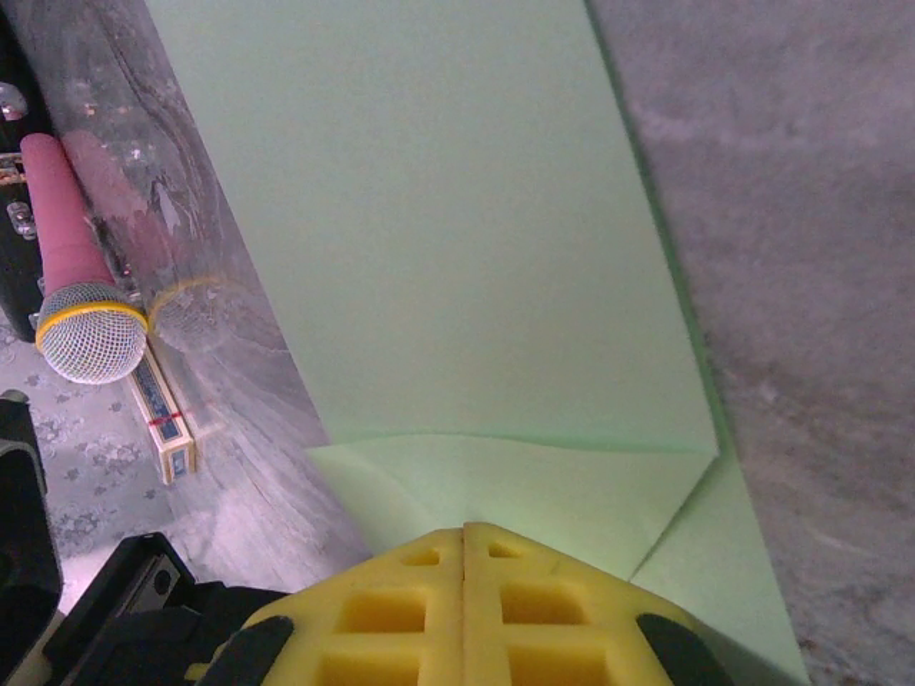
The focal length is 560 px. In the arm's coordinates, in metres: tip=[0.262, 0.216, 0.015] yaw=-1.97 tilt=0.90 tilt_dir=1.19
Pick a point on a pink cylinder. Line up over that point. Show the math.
Pink cylinder: pixel (72, 256)
Going straight down, the gripper lands at: (483, 543)
Offset right in the image ~ -0.318 m
Offset up in the image ~ -0.015 m, ignoring height (the point only appears above the landing spot because of the viewpoint)
Image right, in the arm's axes = (cos(yaw), sin(yaw)) = (cos(-1.97), sin(-1.97)) = (-0.389, -0.921)
Image up, in the arm's axes = (-sin(yaw), cos(yaw)) = (0.921, -0.389)
Move = offset right * image right + offset up * image up = -0.318 * (-0.389, -0.921) + (-0.015) * (0.921, -0.389) = (0.110, 0.299) m
Goal = tip + move = (0.262, 0.216) + (0.110, 0.299) = (0.372, 0.515) m
Length of the move = sqrt(0.110**2 + 0.299**2) = 0.319 m
Lined up before moving (within 0.02 m)? 0.319 >= 0.02, so no
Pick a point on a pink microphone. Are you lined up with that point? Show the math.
Pink microphone: pixel (90, 336)
Going straight down, the gripper lands at: (483, 543)
Offset right in the image ~ -0.269 m
Offset up in the image ~ -0.046 m, ignoring height (the point only appears above the landing spot because of the viewpoint)
Image right, in the arm's axes = (cos(yaw), sin(yaw)) = (cos(-1.97), sin(-1.97)) = (-0.389, -0.921)
Image up, in the arm's axes = (-sin(yaw), cos(yaw)) = (0.921, -0.389)
Move = offset right * image right + offset up * image up = -0.269 * (-0.389, -0.921) + (-0.046) * (0.921, -0.389) = (0.062, 0.266) m
Goal = tip + move = (0.262, 0.216) + (0.062, 0.266) = (0.324, 0.482) m
Length of the move = sqrt(0.062**2 + 0.266**2) = 0.273 m
Lined up (within 0.02 m)? 0.273 >= 0.02, so no
